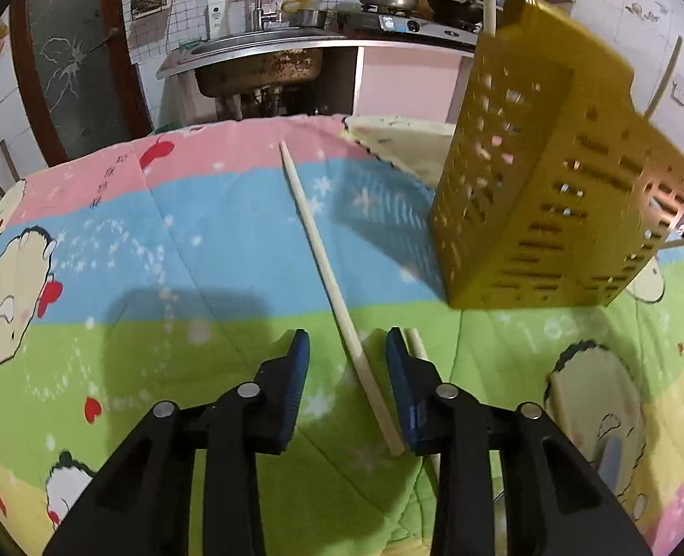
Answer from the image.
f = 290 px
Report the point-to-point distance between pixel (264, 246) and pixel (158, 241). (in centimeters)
about 7.3 centimeters
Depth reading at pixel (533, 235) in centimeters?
about 10.0 centimeters
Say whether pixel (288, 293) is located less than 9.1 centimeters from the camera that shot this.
no
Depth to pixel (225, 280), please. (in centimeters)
about 14.2 centimeters
